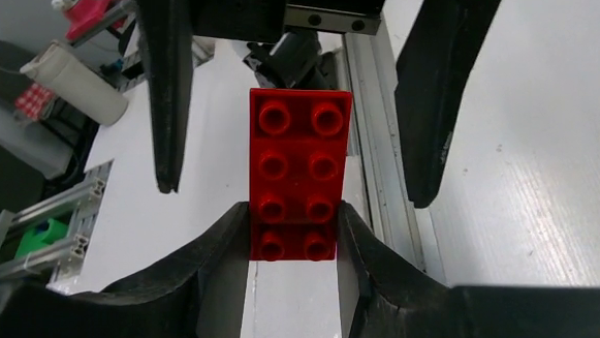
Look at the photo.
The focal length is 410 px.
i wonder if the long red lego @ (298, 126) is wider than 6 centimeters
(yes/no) No
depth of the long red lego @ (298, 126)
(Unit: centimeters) 12.9 centimeters
